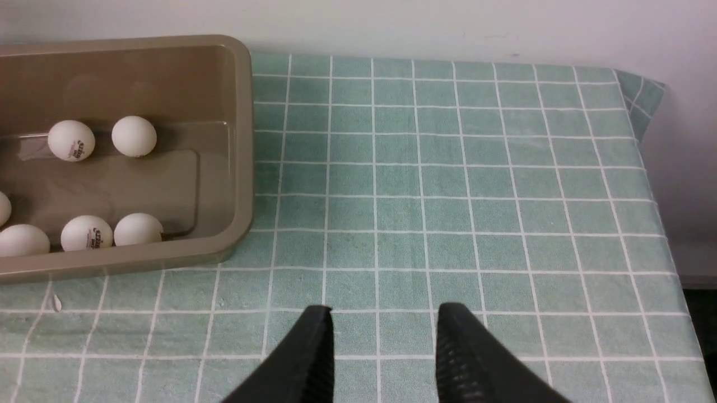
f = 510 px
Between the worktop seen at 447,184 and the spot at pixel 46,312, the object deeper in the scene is the worktop seen at 447,184.
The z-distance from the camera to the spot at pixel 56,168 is 51.3 cm.
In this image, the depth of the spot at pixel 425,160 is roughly 53.7 cm.
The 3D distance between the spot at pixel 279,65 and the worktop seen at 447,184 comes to 24.7 cm.
